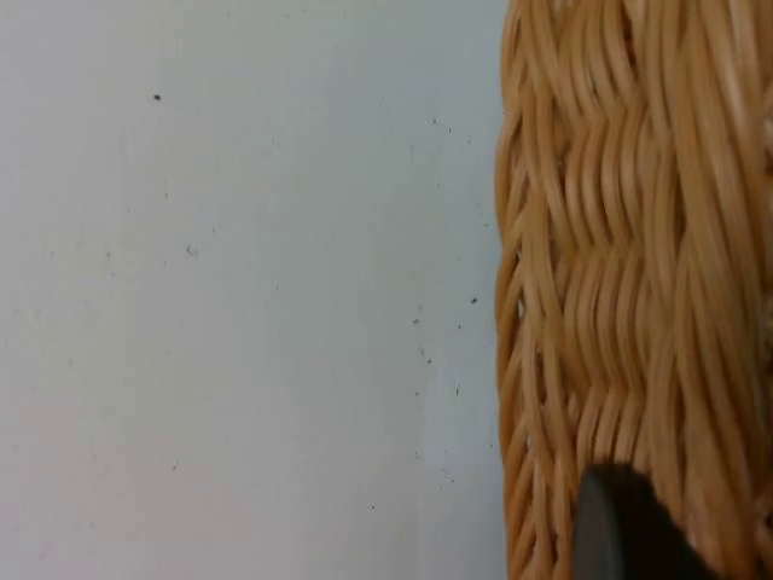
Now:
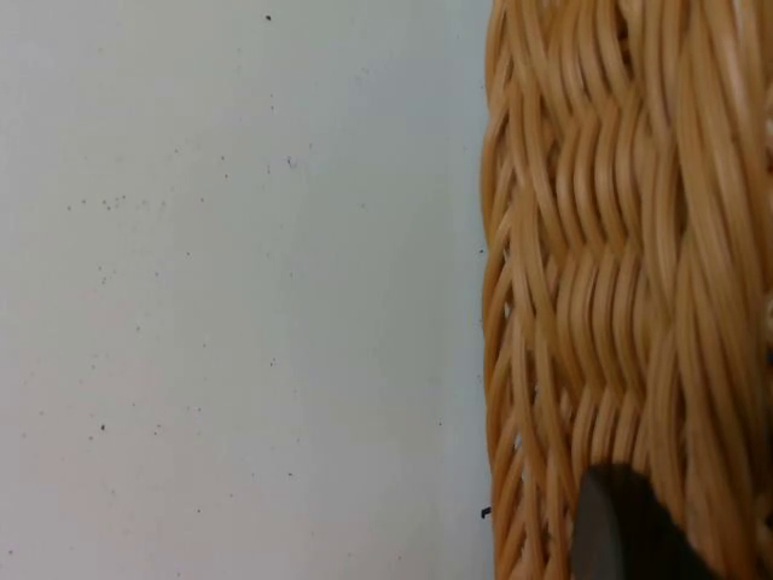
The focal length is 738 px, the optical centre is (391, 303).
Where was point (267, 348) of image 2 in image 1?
[187, 447]
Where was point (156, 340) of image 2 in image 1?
[55, 450]
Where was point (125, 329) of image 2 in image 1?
[18, 442]
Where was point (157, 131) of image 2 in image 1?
[52, 217]
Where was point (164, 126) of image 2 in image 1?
[60, 211]
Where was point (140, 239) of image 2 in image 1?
[34, 341]
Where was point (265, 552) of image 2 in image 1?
out of view
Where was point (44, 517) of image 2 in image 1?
out of view
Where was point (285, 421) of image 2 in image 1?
[209, 526]
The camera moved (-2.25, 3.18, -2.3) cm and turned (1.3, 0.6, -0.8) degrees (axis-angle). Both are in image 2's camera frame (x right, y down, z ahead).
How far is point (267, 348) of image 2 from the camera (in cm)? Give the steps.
Same point in image 1: (187, 447)
Lens distortion: small
With the camera's turn undone = (187, 447) rotated by (-1.3, -0.6, 0.8) degrees = (176, 462)
Disparity in y = 462 - 348 = 114 px
Pixels from centre = 462 - 303 = 159 px
Depth = (focal length × move down - pixels from centre × move ahead) / disparity = (738 × 3.18 - 159 × (-2.3)) / 114 = (2346.84 - (-365.7)) / 114 = 2712.54 / 114 = 23.8 cm
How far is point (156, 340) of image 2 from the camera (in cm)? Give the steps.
Same point in image 1: (55, 450)
Lens distortion: small
With the camera's turn undone = (55, 450) rotated by (-1.3, -0.6, 0.8) degrees = (42, 463)
Disparity in y = 463 - 340 = 123 px
Pixels from centre = 463 - 303 = 160 px
Depth = (focal length × move down - pixels from centre × move ahead) / disparity = (738 × 3.18 - 160 × (-2.3)) / 123 = (2346.84 - (-368)) / 123 = 2714.84 / 123 = 22.1 cm
